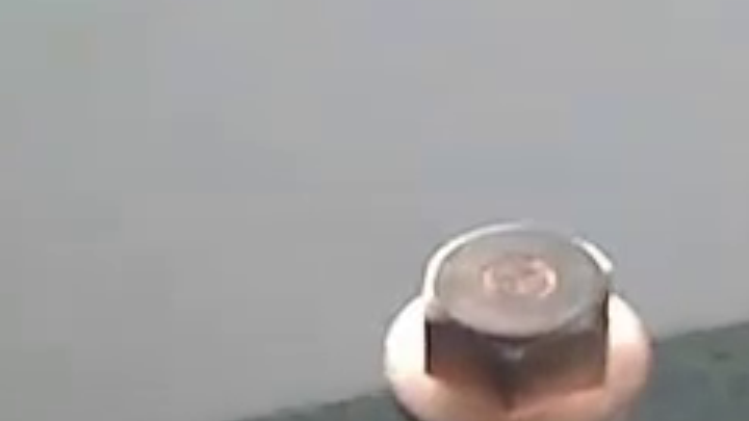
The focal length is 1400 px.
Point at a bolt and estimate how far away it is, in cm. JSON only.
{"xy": [519, 294], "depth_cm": 11.9}
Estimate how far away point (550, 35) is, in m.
0.550
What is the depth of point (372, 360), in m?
0.577
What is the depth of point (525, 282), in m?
0.121
